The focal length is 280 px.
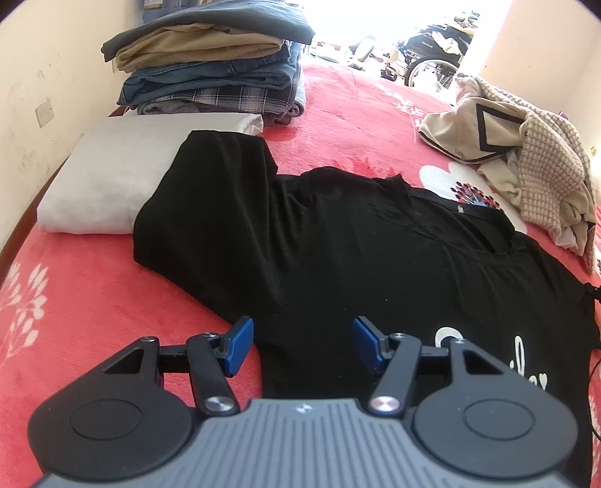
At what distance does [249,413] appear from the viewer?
5.6 centimetres

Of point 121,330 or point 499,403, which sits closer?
point 499,403

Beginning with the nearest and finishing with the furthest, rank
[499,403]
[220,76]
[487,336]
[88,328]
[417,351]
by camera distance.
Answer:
[499,403] < [417,351] < [88,328] < [487,336] < [220,76]

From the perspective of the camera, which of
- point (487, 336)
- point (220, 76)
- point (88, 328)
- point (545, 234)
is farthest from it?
point (545, 234)

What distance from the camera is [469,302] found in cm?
25.3

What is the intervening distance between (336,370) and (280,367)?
4.1cm

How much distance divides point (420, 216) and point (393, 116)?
28.5 centimetres

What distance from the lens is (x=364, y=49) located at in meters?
1.752

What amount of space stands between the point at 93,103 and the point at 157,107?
1.121 metres

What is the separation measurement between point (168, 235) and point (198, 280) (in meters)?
0.040

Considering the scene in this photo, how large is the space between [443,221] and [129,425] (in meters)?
0.354

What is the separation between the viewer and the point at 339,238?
25.5cm

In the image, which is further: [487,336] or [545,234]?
[545,234]

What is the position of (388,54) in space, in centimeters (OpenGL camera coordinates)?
(64.0, 154.3, -169.8)

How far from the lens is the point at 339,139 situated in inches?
14.95

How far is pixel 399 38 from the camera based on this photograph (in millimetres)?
1548

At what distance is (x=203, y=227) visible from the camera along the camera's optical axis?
0.201 meters

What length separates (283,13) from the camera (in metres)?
0.264

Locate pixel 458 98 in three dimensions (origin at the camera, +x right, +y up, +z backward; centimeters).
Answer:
(35.1, 36.0, -50.3)

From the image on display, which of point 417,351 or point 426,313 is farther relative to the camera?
point 426,313

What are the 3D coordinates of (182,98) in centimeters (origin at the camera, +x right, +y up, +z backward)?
(-16.2, 20.7, -30.5)

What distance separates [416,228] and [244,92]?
274 millimetres

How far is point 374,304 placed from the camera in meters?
0.228
